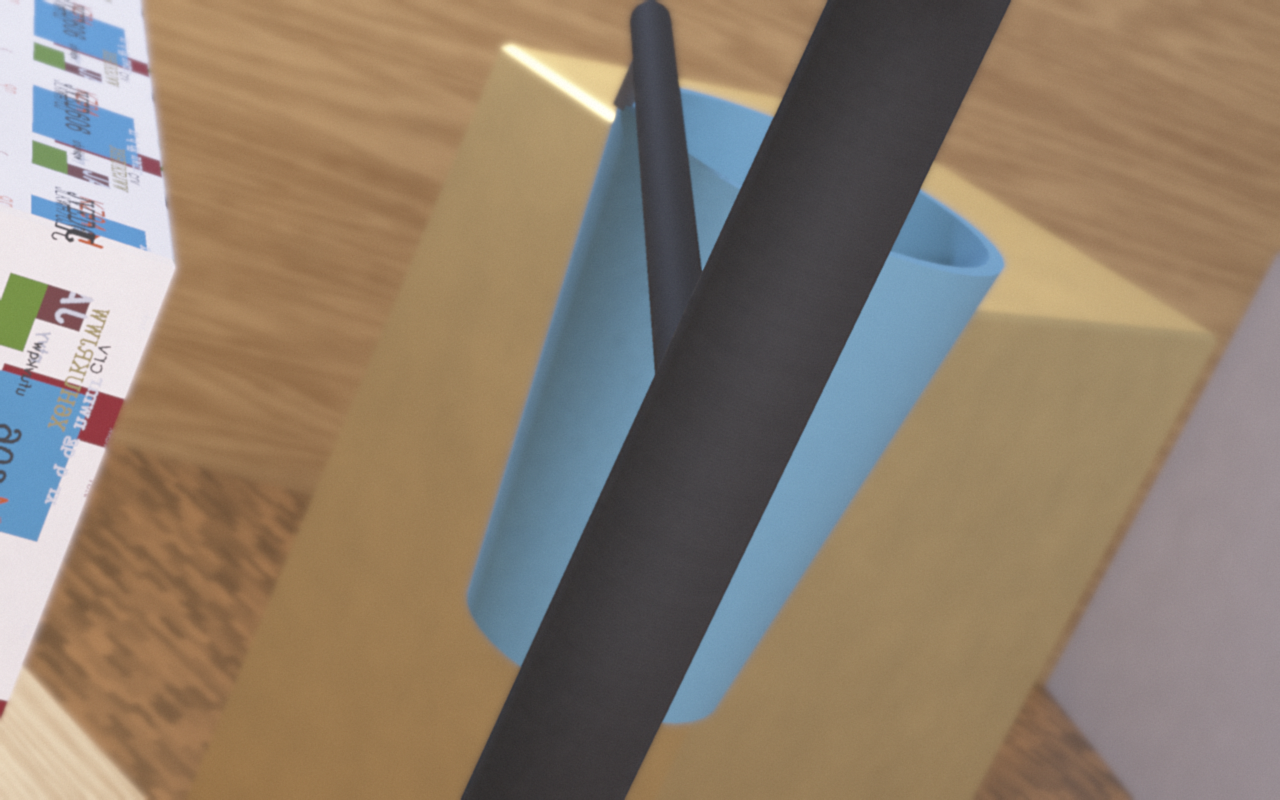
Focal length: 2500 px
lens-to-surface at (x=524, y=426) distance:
17.2 in
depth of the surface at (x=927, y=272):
15.9 in
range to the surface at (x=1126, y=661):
149.9 in
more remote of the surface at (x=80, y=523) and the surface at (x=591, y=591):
the surface at (x=80, y=523)
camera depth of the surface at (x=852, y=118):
10.3 in
